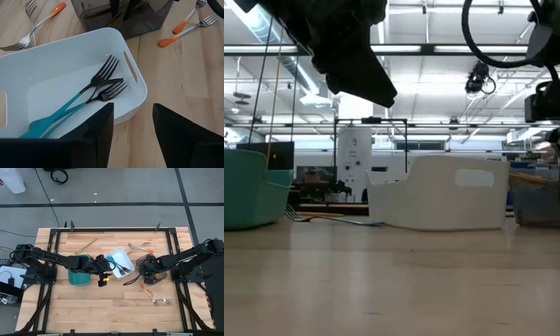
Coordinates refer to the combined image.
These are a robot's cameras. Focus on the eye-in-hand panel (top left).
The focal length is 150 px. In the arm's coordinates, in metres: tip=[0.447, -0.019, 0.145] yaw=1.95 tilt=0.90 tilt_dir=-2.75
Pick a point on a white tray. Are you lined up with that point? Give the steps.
White tray: pixel (65, 55)
Spot straight below the gripper: (131, 147)
Offset right in the picture: about -0.109 m
Offset up in the picture: about 0.135 m
Picture right, in the arm's axes = (cos(yaw), sin(yaw)) = (cos(1.95), sin(1.95)) = (-0.370, 0.929)
Picture up, in the arm's axes = (-sin(yaw), cos(yaw)) = (-0.929, -0.370)
Move = offset right * picture right + offset up * picture up = -0.109 * (-0.370, 0.929) + 0.135 * (-0.929, -0.370) = (-0.085, -0.151) m
New position = tip + move = (0.447, -0.019) + (-0.085, -0.151) = (0.362, -0.170) m
Length of the move = sqrt((-0.085)^2 + (-0.151)^2) = 0.173 m
Lined up (within 0.02 m)? 0.173 >= 0.02, so no
